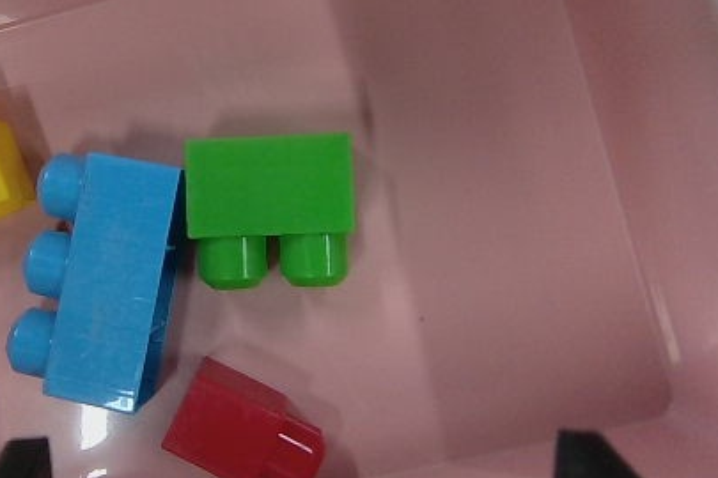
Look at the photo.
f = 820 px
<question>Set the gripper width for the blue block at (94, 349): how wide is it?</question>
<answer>5.9 centimetres</answer>
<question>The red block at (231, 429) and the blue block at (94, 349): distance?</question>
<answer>6.0 centimetres</answer>
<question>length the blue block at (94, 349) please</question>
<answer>9.4 centimetres</answer>
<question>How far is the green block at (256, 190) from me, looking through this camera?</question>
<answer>30.9 centimetres</answer>
